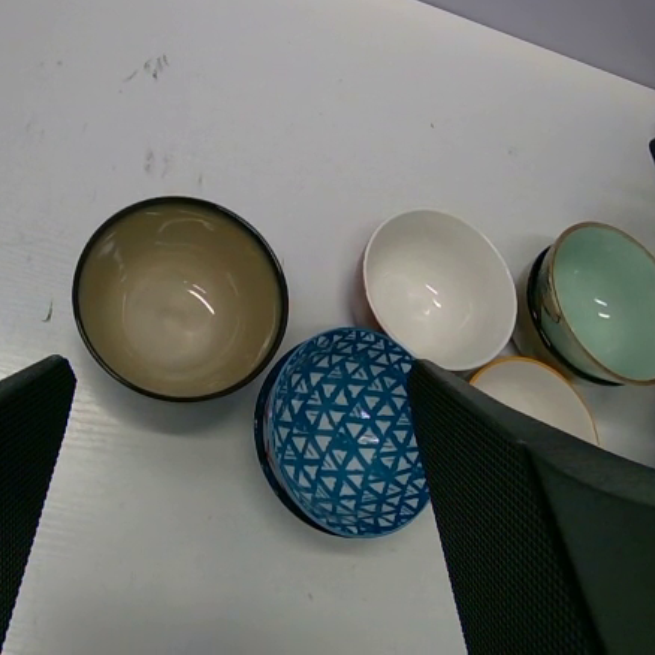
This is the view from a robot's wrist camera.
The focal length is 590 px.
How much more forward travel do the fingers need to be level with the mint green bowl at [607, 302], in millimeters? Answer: 207
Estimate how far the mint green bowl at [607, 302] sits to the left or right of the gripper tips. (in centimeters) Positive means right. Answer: +27.2
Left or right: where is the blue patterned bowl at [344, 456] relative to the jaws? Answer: right
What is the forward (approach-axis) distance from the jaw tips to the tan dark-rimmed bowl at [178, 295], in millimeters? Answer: 163
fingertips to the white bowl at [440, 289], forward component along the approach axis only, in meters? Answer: 0.207
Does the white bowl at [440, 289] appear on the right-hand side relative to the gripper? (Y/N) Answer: Y.
